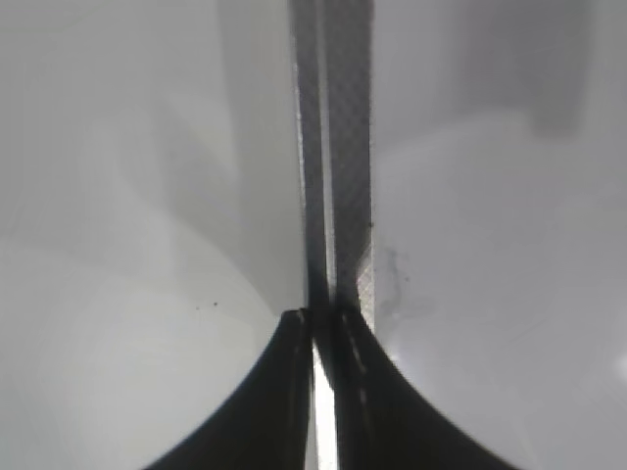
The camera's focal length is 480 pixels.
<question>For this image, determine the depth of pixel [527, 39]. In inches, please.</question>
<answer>5.7 in</answer>
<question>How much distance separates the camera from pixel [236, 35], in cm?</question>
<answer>14.3 cm</answer>
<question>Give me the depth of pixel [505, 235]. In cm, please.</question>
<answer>16.4 cm</answer>
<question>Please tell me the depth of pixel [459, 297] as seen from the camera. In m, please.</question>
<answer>0.173 m</answer>
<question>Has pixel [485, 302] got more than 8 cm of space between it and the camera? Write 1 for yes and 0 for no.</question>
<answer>1</answer>
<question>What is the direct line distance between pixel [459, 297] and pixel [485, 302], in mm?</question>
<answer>9 mm</answer>
